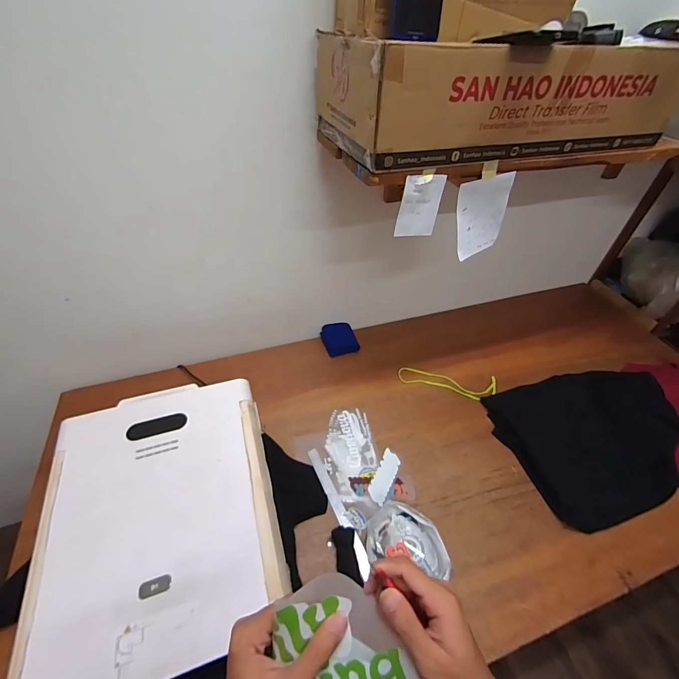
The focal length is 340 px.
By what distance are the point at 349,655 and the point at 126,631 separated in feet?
1.451

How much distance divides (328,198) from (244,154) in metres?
0.266

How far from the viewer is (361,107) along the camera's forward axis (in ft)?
1.706

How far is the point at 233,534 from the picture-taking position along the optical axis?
61.6 cm

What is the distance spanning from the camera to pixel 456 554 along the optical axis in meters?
0.768

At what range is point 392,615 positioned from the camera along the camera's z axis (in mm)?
273

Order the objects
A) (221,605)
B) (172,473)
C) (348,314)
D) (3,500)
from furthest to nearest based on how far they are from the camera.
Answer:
1. (3,500)
2. (348,314)
3. (172,473)
4. (221,605)

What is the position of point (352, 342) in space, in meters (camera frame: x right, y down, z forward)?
(0.046, 0.009, 1.171)

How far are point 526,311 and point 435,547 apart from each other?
0.893m

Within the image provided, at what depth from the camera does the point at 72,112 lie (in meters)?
0.720

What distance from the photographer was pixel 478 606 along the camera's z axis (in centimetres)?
70.5

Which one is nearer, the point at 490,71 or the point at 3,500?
the point at 490,71

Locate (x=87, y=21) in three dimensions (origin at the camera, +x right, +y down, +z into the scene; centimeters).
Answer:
(-49.1, -61.9, 66.3)

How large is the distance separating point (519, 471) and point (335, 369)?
0.593 meters

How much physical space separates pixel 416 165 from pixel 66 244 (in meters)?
0.830

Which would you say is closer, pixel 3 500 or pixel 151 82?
pixel 151 82

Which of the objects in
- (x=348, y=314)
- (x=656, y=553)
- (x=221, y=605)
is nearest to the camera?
(x=221, y=605)

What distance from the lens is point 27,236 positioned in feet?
2.600

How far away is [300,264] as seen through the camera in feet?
3.779

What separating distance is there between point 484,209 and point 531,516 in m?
0.716

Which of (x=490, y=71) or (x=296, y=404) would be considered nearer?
(x=490, y=71)

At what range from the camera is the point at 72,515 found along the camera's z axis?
2.007 feet

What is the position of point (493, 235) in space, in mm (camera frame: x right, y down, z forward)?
(317, -213, 700)
